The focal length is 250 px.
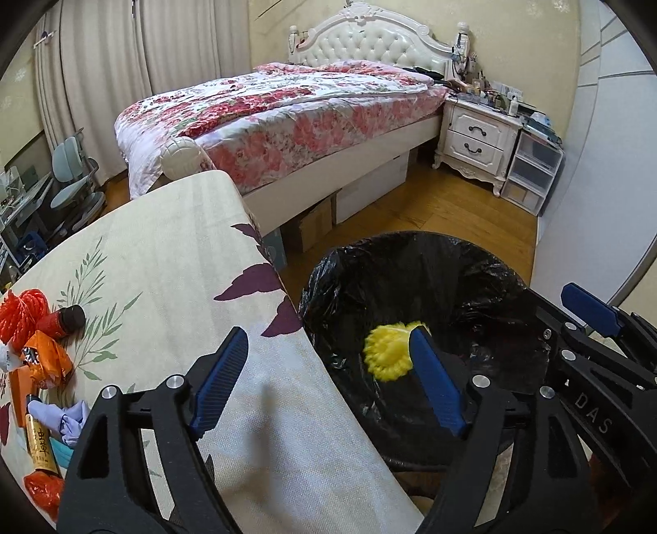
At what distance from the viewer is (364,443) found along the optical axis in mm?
106

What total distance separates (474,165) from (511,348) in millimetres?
1587

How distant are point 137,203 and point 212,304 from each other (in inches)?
8.95

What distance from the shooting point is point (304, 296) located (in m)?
0.23

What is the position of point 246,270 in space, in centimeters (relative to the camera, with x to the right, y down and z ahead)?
(-6.1, 0.4, 17.9)

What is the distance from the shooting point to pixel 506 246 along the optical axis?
1097mm

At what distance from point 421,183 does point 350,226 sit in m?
0.67

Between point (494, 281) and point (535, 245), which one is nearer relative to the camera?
point (494, 281)

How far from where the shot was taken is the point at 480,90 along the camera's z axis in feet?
4.09

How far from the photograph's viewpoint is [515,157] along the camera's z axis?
3.927 ft

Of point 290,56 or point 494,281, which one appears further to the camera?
point 290,56

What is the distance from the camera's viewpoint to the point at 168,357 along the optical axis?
0.417 ft

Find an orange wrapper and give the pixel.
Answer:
(45, 362)

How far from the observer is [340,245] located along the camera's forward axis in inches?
43.47

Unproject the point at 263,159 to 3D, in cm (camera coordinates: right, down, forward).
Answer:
(-17.8, -28.6, 62.8)

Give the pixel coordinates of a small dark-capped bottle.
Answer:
[62, 323]

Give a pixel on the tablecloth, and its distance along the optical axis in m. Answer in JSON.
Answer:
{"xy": [164, 255], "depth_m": 0.189}

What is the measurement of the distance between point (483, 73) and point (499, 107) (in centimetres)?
35.4

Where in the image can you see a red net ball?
[19,308]

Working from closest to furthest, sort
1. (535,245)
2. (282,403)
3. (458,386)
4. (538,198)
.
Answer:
1. (458,386)
2. (282,403)
3. (535,245)
4. (538,198)

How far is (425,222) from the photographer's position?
1.22 m

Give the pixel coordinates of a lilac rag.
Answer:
(62, 417)
